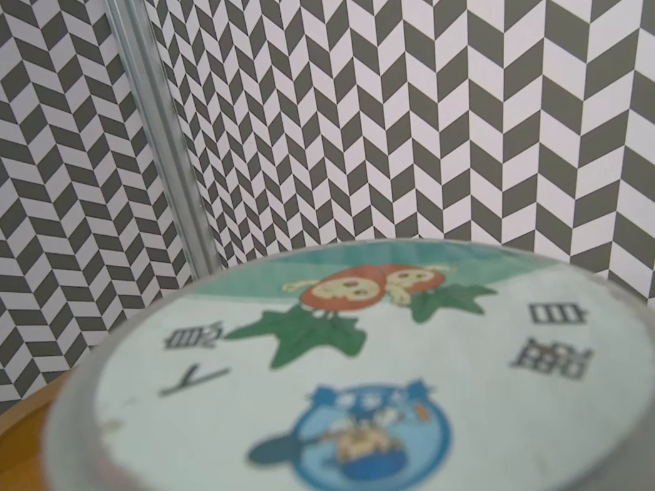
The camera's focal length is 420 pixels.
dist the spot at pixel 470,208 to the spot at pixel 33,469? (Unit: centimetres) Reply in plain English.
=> 29.5 cm or so.
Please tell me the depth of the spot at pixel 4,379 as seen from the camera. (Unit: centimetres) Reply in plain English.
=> It's roughly 48.4 cm from the lens.
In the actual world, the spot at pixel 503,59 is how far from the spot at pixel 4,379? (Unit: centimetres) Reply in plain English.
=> I'd say 56.9 cm.
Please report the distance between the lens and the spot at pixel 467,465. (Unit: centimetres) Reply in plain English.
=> Close to 3.2 cm.
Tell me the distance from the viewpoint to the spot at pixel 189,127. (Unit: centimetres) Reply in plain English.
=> The depth is 53.1 cm.
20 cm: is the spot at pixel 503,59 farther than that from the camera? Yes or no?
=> yes
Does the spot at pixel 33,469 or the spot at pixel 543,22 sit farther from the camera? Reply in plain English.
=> That's the spot at pixel 543,22.
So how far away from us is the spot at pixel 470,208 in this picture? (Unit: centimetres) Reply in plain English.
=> Roughly 32.6 cm.
